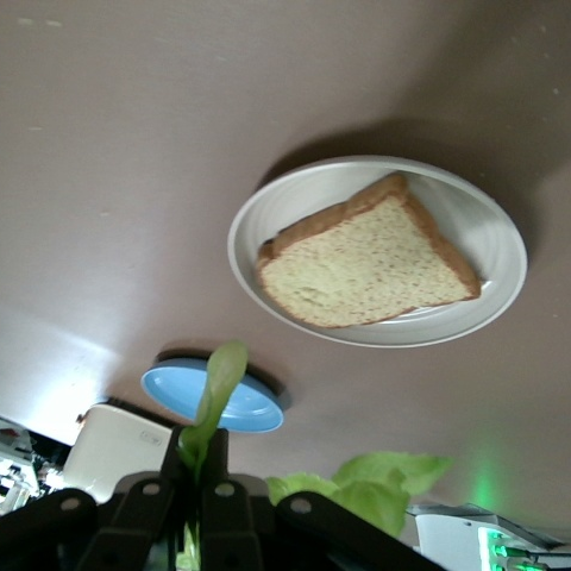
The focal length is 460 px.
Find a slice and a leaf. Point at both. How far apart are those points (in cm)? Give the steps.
Slice: pixel (365, 261), depth ≈ 31.6 cm
Leaf: pixel (421, 470), depth ≈ 17.8 cm
Gap across the image ≈ 9.1 cm
Depth gap = 31.6 − 17.8 = 13.8 cm
Distance = √(gap across the image² + depth gap²) = √(9.1² + 13.8²) = 16.5 cm
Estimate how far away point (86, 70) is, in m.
0.288
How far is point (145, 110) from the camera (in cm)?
30.0
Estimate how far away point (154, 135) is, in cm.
31.4
